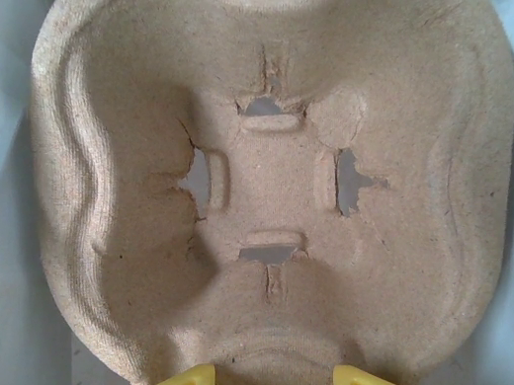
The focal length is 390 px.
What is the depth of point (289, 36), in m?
0.09
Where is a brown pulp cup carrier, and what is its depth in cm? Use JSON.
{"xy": [273, 197], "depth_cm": 11.4}
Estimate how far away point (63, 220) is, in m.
0.08
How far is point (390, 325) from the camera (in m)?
0.10
